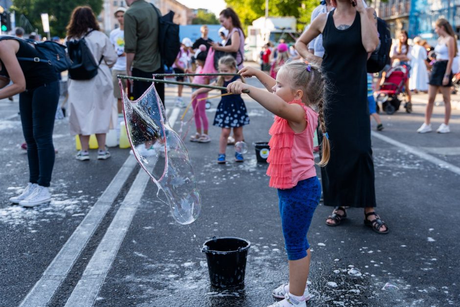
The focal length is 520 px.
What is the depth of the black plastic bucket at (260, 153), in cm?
698.8
